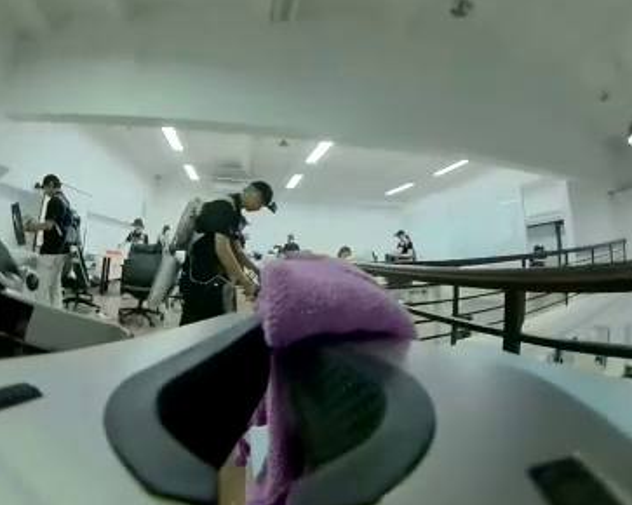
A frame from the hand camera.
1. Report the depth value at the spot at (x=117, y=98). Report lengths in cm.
Estimated at 165.3 cm.
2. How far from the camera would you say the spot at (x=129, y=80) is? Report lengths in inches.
I'd estimate 65.7 in.
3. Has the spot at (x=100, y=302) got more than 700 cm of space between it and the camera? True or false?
False
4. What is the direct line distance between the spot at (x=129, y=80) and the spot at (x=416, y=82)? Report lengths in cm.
Close to 301.1 cm.
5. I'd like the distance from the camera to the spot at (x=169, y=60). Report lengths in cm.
Roughly 176.2 cm.
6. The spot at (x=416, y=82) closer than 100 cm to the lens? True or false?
False
